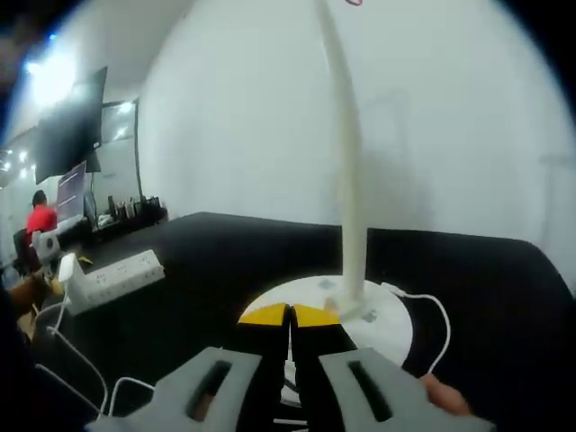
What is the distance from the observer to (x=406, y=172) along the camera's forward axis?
0.31 meters

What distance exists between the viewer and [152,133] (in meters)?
1.18

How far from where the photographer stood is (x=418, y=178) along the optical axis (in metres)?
0.29

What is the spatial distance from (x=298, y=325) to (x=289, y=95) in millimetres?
485

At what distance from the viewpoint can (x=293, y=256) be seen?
0.978 ft

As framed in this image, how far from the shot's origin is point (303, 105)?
39.3 cm

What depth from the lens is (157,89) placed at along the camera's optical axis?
3.302 ft

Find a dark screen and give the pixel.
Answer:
[67,130]

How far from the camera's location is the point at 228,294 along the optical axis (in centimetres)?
20.8

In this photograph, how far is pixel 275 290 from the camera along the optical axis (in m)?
0.19

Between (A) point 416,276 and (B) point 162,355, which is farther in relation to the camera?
(A) point 416,276

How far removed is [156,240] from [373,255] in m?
0.55

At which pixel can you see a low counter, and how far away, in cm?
(126, 220), 97.9 cm

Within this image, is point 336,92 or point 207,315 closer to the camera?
point 336,92

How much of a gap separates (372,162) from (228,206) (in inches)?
20.58

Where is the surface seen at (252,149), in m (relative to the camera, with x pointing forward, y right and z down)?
(0.531, -0.112, -0.206)

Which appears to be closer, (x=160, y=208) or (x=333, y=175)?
(x=333, y=175)

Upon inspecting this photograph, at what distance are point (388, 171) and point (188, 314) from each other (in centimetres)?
39.7

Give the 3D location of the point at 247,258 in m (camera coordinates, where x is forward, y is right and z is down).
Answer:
(0.305, -0.070, 0.065)
